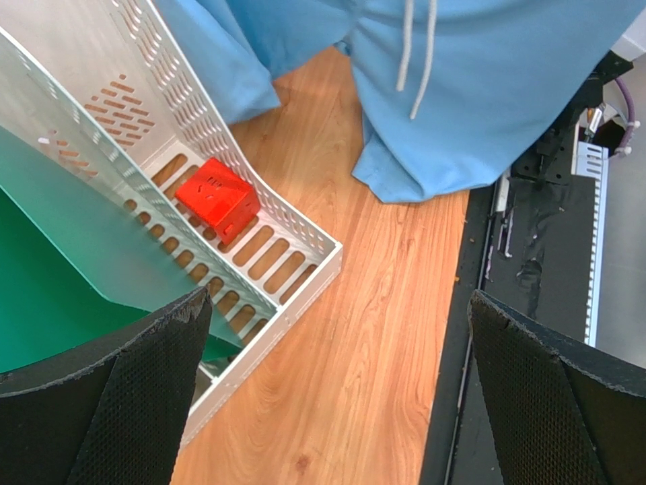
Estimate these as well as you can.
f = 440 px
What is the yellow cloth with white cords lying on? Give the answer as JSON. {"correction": "the cloth is blue, not yellow", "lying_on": "a wood-look surface"}
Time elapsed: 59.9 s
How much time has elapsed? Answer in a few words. 59.9 s
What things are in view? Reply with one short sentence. There are white slotted holders, a small red object, a green sheet or folder, blue fabric with white cords, a wood-look surface and two dark gripper fingers.
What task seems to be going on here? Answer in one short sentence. A gripper seems to be placing a small object into a file holder or taking it out.
Between the file rack at pixel (157, 151) and pixel (364, 377), how far is it? Tell me briefly. Approximately 35.2 cm.
